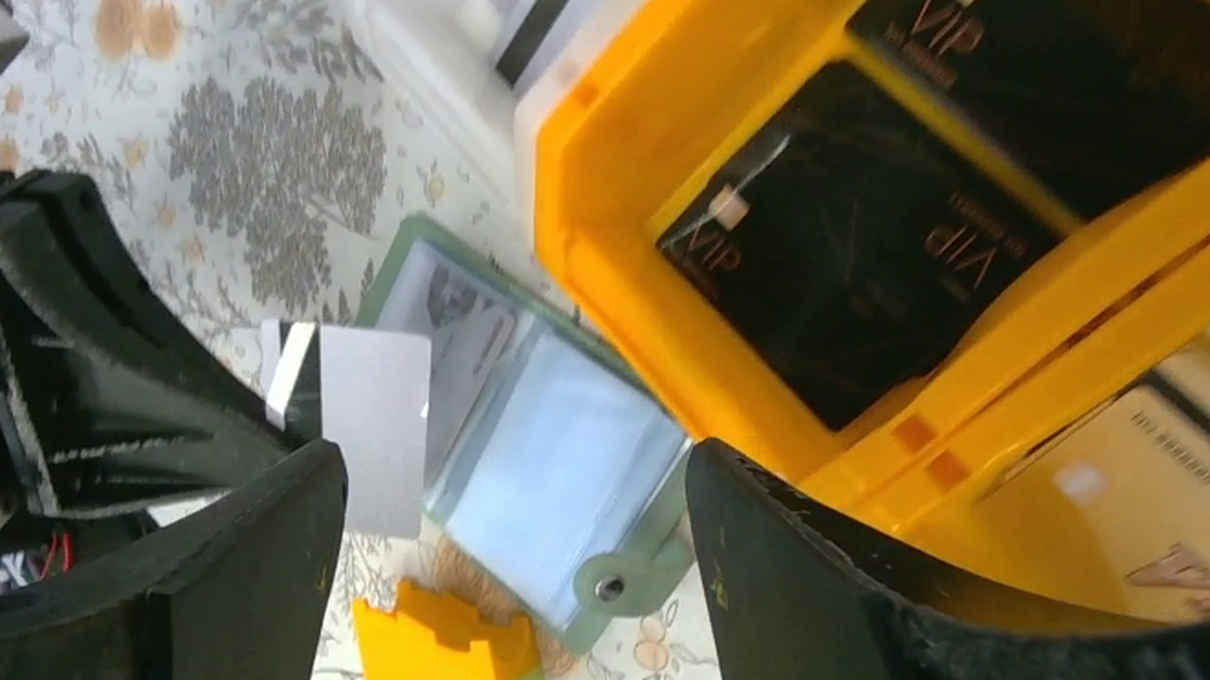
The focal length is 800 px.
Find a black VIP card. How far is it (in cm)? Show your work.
Pixel: (849, 242)
Edges: (752, 343), (947, 149)
Size in the image = sqrt((947 - 752)^2 + (343 - 149)^2) = 275 px
Real size: about 7.8 cm
Distance = focal length * real size / size in the image = 800 * 7.8 / 275 = 22.7 cm
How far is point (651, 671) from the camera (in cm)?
28.4
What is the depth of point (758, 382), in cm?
24.1
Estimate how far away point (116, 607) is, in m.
0.07
